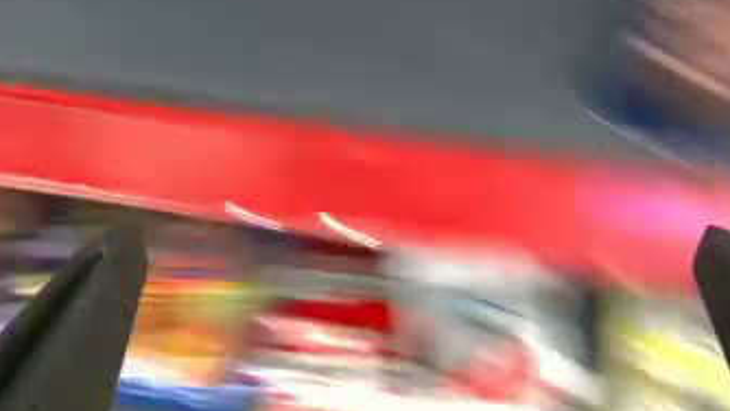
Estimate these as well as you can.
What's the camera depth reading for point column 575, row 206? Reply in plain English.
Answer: 25.8 centimetres or so.
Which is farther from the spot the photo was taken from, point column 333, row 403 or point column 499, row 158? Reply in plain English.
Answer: Point column 333, row 403 is farther.
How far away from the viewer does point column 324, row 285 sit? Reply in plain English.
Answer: 66.0 centimetres.
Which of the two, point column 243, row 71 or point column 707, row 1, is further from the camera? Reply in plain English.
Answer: Probably point column 243, row 71.
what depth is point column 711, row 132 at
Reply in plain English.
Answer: Approximately 24.5 centimetres.
